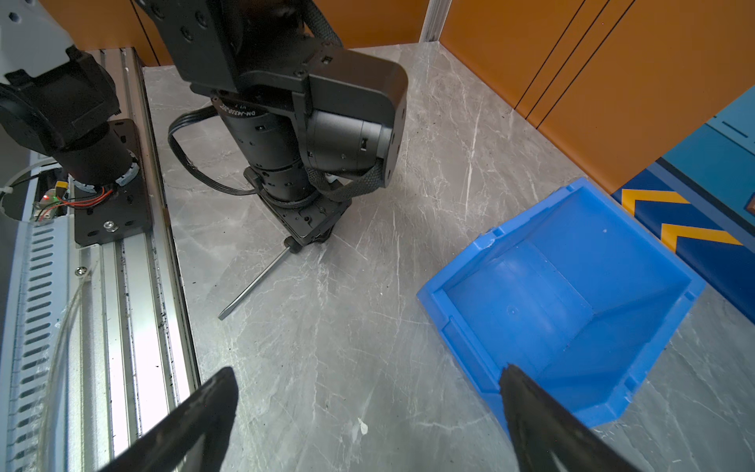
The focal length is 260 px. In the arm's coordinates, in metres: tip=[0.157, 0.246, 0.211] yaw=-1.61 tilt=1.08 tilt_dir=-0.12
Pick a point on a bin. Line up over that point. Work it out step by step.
Bin: at (551, 294)
Where the gripper would land: (335, 408)
Gap right in the picture ≈ 0.285 m
Gap up in the picture ≈ 0.122 m
Picture right, in the arm's axes = (cos(yaw), sin(yaw)) = (cos(-1.61), sin(-1.61)) = (-0.039, -0.999)
Picture up, in the arm's axes = (-sin(yaw), cos(yaw)) = (0.999, -0.039)
Move = gap right * picture right + gap up * picture up = 0.285 * (-0.039, -0.999) + 0.122 * (0.999, -0.039) = (0.111, -0.289) m
New position = tip + move = (0.157, 0.246) + (0.111, -0.289) = (0.268, -0.043) m
Length of the move = sqrt(0.111^2 + (-0.289)^2) = 0.310 m
Lined up to begin with (within 0.02 m)? 0.310 >= 0.02, so no
